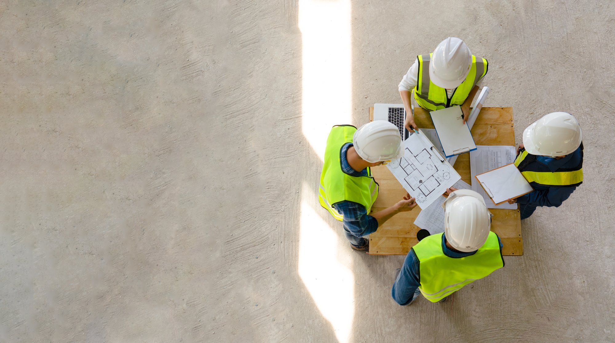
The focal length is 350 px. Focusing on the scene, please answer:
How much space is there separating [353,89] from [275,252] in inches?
81.5

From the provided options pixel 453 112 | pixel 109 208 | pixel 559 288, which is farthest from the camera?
pixel 109 208

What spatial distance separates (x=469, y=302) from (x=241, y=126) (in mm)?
3072

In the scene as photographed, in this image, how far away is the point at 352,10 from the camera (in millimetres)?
4422

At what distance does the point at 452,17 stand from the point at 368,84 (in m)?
1.35

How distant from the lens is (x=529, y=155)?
254cm

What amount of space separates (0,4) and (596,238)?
771 centimetres

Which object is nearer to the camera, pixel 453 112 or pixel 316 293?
pixel 453 112

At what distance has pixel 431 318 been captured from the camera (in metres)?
3.44

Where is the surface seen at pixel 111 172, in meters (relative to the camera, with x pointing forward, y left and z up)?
(4.16, 2.31, -0.01)

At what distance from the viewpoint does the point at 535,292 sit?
3.43 m

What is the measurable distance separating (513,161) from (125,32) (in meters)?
4.72

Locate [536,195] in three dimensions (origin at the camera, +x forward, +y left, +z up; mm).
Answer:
(2557, -1655, -174)

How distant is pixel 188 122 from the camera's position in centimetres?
424

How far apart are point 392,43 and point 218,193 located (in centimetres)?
273

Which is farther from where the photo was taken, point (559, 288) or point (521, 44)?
point (521, 44)

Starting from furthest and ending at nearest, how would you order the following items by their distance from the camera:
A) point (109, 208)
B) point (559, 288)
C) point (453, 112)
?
point (109, 208)
point (559, 288)
point (453, 112)

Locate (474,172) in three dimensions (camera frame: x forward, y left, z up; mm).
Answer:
(2701, -1276, -9)

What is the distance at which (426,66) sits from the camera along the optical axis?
2697 mm

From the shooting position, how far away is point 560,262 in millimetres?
3479

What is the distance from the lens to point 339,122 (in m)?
4.06

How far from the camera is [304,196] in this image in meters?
3.90
